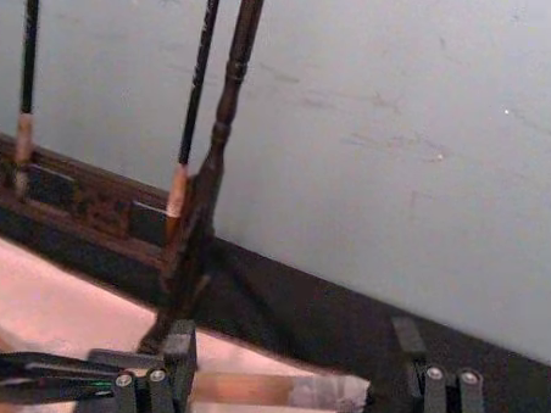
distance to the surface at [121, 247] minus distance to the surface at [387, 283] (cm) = -12.1
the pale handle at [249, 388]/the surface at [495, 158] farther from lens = surface at [495, 158]
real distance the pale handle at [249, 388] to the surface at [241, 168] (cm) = 29.0
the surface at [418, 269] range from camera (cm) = 46.1
